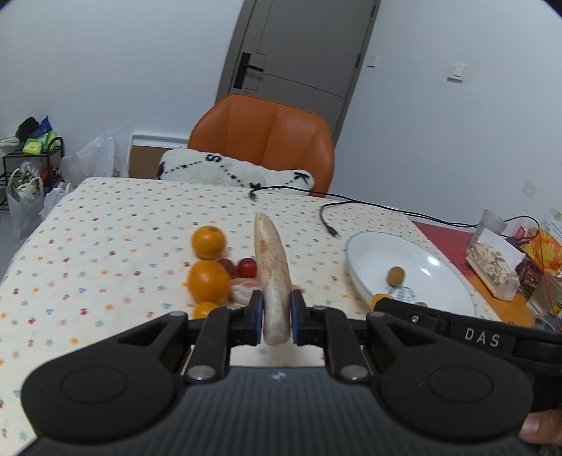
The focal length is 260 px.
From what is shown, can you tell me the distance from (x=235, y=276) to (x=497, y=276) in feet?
1.671

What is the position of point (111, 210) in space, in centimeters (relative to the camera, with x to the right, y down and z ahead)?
(-23.0, -3.2, 30.6)

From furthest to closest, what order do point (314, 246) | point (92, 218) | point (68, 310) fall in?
point (314, 246) → point (92, 218) → point (68, 310)

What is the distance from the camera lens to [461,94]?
81.1 cm

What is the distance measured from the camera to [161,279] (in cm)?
23.8

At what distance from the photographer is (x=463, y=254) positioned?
1.738 feet

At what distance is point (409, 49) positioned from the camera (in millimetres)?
1053

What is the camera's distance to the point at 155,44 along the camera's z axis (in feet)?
3.559

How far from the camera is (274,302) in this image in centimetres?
13.4

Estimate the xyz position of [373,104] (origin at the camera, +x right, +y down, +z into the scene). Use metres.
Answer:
(0.582, -0.797, 1.383)

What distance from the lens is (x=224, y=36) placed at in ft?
3.872

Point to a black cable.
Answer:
(331, 229)

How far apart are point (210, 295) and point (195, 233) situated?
88 millimetres

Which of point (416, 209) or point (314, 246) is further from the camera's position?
point (416, 209)

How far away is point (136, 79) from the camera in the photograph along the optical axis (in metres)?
1.164

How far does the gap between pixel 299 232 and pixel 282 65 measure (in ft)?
4.650

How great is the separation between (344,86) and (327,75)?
15.0cm

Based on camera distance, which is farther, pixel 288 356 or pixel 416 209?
pixel 416 209
